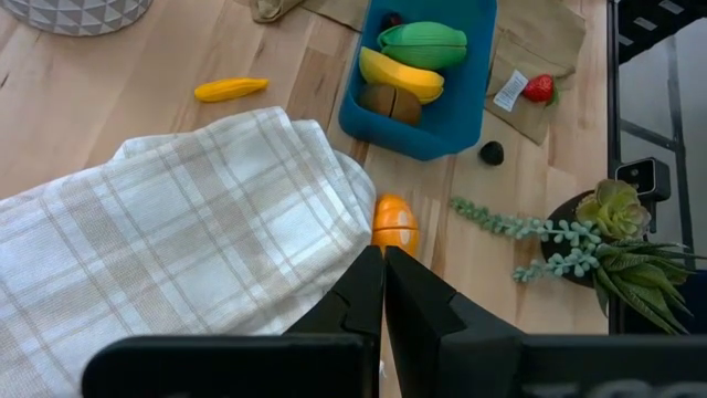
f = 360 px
camera to the spot at pixel (510, 61) distance pls
Answer in centimeters. Just the number. Answer: 43.9
depth of the spot at pixel (281, 253)
Answer in centimeters. Just the number. Answer: 28.5
Quick check: how far is the spot at pixel (520, 154) from the spot at pixel (637, 205)? Answer in centimeters. Just the number. Answer: 12.5
Please tell me the depth of the spot at pixel (35, 54) as seen from the camera. Answer in centimeters. Just the number. Answer: 28.5
